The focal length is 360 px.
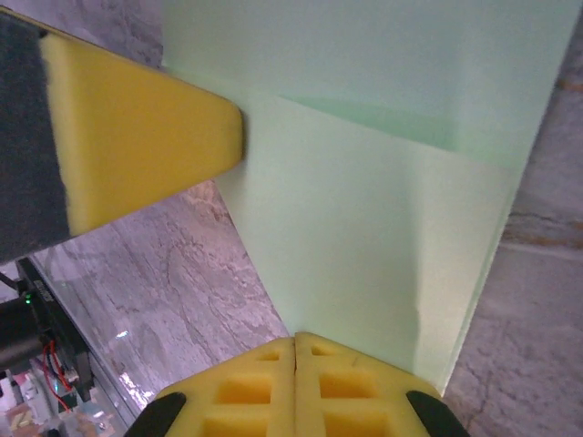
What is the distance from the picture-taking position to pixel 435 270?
6.2 centimetres

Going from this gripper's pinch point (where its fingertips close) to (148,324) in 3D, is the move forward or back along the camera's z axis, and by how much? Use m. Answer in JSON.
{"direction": "forward", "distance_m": 0.081}

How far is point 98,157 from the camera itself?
6.5cm

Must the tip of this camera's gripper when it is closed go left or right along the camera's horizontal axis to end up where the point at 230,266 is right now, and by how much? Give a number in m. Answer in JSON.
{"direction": "left", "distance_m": 0.020}

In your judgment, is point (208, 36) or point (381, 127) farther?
point (208, 36)

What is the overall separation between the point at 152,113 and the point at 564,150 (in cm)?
6.8

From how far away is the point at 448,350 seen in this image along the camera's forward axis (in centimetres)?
6.5

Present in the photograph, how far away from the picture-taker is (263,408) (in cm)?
6.0

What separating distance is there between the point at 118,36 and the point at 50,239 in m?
0.088

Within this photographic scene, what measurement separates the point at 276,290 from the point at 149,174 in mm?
45

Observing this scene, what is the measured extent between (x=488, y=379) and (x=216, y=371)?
51mm

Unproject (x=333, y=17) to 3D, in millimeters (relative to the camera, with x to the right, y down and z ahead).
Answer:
(7, -37, 64)

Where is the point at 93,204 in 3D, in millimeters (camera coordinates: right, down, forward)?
(-37, -3, 66)

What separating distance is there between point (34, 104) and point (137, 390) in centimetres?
21.1

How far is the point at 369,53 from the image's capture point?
0.061 m

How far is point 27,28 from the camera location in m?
0.057

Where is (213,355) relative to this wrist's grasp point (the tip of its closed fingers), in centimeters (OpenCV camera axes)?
(-3.1, 1.6, 4.0)

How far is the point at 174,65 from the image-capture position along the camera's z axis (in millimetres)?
103

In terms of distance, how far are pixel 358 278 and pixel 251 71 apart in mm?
52

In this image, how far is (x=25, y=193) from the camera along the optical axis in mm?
63

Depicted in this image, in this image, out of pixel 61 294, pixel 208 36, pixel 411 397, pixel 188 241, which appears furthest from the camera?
pixel 61 294

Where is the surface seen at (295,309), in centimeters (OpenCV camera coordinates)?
(0.1, 2.3, 9.2)

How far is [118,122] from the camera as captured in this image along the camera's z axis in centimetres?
6.6

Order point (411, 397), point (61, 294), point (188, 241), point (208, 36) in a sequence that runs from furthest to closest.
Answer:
point (61, 294) > point (188, 241) > point (208, 36) > point (411, 397)

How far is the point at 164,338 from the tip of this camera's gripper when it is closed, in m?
0.096

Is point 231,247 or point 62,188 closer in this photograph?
point 62,188
